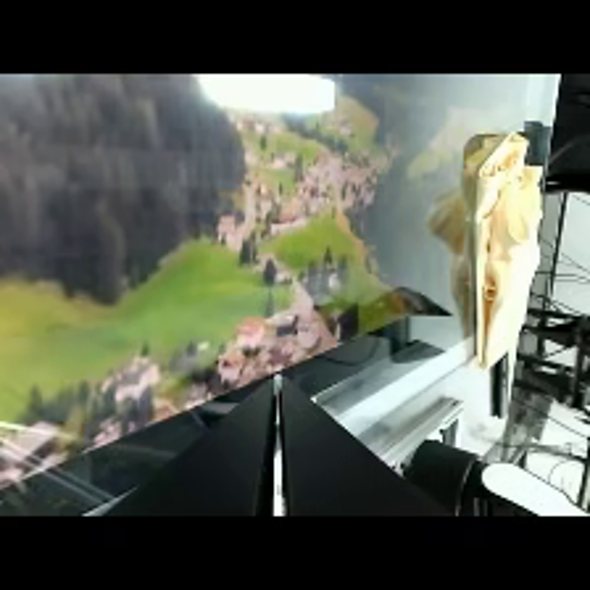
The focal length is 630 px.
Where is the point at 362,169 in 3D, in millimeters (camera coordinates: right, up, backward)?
(84, 130, -607)

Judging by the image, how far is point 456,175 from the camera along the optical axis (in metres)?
0.82

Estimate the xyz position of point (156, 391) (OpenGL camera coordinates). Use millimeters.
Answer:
(-82, -59, -438)

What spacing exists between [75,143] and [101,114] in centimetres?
2.4

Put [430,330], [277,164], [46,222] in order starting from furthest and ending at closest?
[430,330], [277,164], [46,222]

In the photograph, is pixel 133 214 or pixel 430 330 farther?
pixel 430 330

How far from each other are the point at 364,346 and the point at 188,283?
0.33m

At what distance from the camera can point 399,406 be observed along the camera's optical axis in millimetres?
806

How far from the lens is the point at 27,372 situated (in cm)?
34.8

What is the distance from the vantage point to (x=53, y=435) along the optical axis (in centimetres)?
37.2

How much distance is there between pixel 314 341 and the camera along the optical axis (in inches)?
24.03

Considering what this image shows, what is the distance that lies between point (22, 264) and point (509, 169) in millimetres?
741

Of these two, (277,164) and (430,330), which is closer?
(277,164)

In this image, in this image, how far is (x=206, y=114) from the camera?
0.42 meters

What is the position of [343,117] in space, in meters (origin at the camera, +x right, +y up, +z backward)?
(0.061, 0.166, -0.558)

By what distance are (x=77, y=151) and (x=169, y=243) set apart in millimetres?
93

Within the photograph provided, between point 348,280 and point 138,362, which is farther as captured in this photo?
point 348,280

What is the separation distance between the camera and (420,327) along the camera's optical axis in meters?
0.84

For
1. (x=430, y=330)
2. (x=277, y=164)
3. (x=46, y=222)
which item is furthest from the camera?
(x=430, y=330)

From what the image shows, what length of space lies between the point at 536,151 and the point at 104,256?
0.95 meters

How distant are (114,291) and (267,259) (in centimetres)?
16.0

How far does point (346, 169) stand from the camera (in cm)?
58.2

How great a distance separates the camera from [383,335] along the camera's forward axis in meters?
0.75
